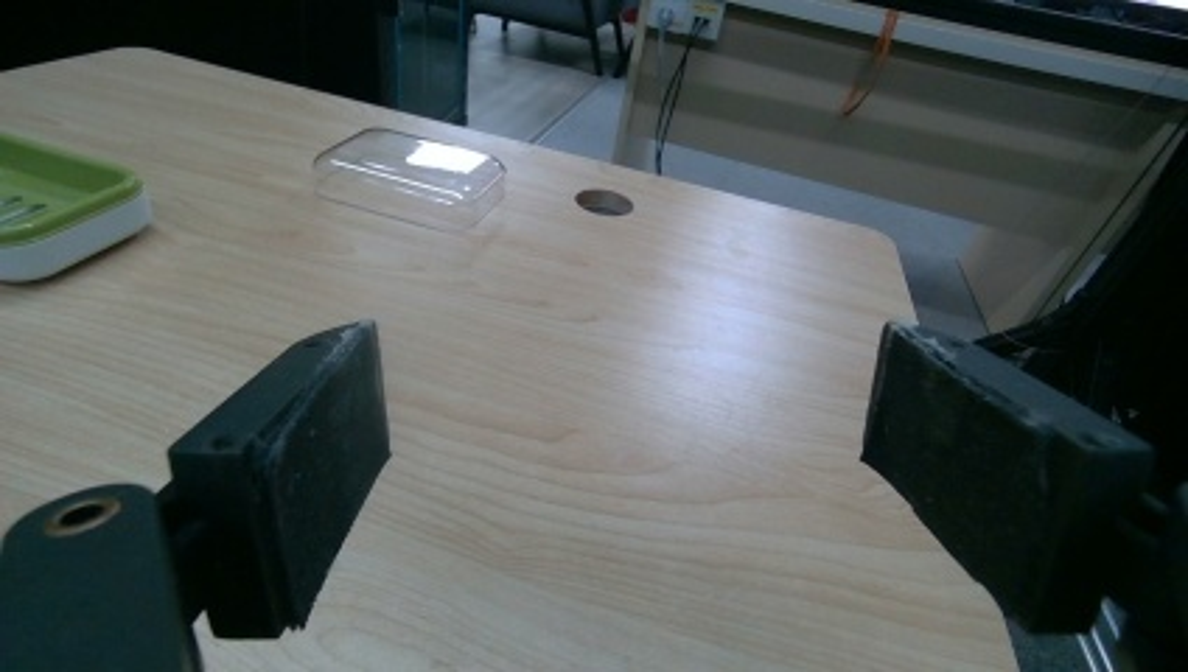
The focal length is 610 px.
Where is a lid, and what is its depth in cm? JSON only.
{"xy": [410, 175], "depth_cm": 43.9}
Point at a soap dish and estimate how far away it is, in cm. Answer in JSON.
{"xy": [71, 222], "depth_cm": 32.5}
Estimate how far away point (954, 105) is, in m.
1.271
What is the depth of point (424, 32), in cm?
182.2
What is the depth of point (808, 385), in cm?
35.2
